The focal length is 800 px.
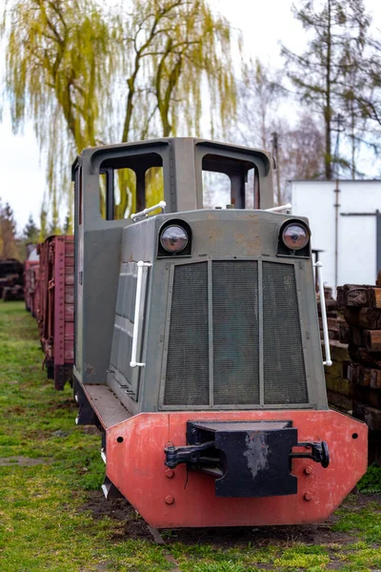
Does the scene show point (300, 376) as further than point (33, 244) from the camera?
No

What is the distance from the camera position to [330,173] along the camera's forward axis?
124ft

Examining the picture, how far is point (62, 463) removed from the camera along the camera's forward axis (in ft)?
24.6

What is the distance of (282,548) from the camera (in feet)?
16.5

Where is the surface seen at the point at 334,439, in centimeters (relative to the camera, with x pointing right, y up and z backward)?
(92, -97, -511)

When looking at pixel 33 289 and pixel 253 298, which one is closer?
pixel 253 298

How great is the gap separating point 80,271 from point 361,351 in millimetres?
2552

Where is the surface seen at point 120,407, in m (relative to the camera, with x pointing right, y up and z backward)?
(-0.51, -0.88, -5.79)

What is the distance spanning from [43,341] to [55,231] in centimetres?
708

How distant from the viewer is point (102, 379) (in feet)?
22.5

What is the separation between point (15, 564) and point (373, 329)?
3.38 m

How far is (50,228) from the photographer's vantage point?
24.5 m

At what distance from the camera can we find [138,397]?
17.3 ft

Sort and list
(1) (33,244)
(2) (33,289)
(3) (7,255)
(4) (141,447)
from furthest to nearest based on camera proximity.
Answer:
(3) (7,255) → (1) (33,244) → (2) (33,289) → (4) (141,447)

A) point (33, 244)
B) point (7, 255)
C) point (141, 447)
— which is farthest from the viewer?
point (7, 255)

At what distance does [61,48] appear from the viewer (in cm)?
2019

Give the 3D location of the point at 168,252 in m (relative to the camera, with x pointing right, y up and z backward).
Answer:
(-0.14, 0.22, -5.16)

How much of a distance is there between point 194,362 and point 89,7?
56.6ft

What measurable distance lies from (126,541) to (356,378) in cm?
269

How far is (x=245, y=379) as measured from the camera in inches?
204

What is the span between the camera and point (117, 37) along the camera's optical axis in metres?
20.2

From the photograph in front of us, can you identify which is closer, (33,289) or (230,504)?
(230,504)

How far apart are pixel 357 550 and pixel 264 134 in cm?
4230
